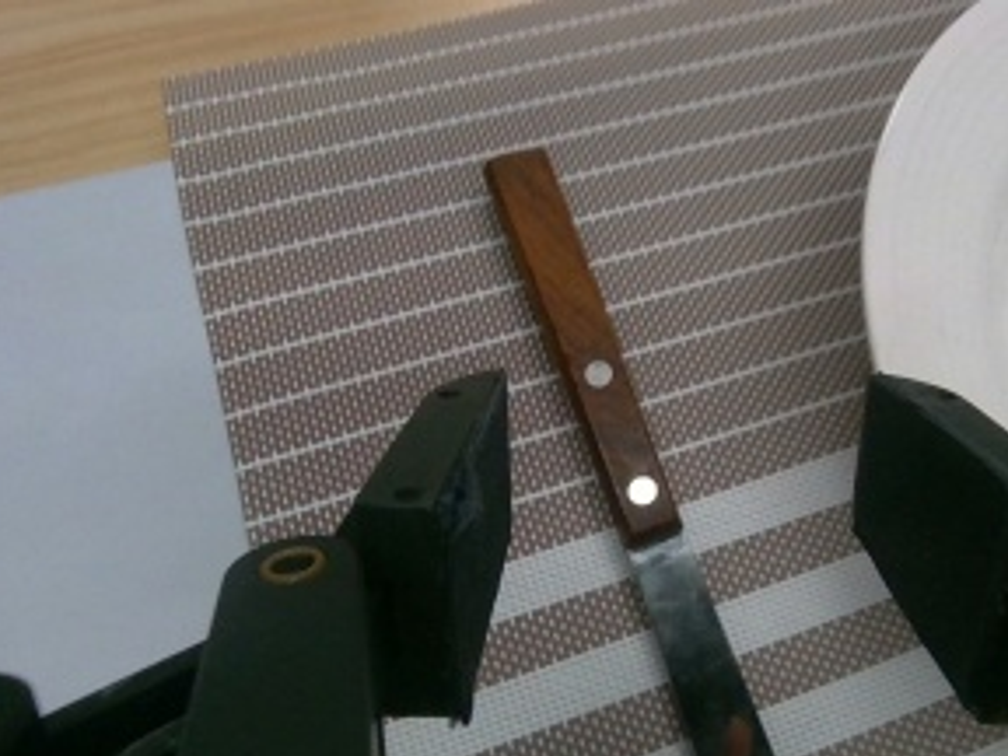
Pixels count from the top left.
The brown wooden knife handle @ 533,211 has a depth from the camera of 18 centimeters.
